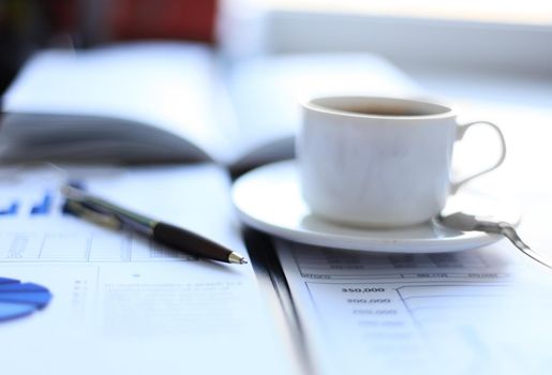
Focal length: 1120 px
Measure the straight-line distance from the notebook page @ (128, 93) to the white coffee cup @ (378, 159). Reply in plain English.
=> The estimated distance from the white coffee cup @ (378, 159) to the notebook page @ (128, 93) is 287 mm.
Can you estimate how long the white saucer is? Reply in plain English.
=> The real-world length of the white saucer comes to approximately 145 mm.
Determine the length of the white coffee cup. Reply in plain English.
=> Along its longest axis, the white coffee cup measures 102 mm.
